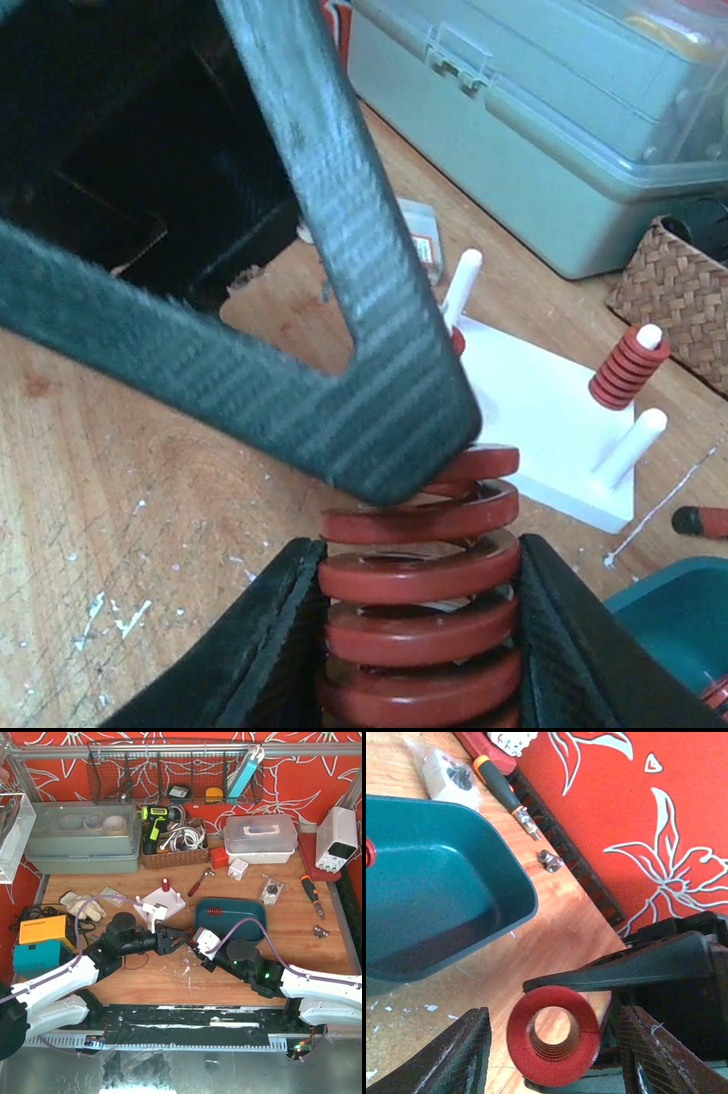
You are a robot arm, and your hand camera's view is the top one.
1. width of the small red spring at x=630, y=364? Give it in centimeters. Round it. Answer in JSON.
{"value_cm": 3}
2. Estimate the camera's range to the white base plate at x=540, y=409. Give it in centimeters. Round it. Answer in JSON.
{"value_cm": 37}
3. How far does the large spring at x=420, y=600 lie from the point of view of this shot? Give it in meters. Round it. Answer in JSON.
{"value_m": 0.07}
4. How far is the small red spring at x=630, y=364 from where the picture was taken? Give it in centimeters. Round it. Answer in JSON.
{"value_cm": 37}
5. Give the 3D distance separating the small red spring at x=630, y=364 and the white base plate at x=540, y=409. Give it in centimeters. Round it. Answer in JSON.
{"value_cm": 6}
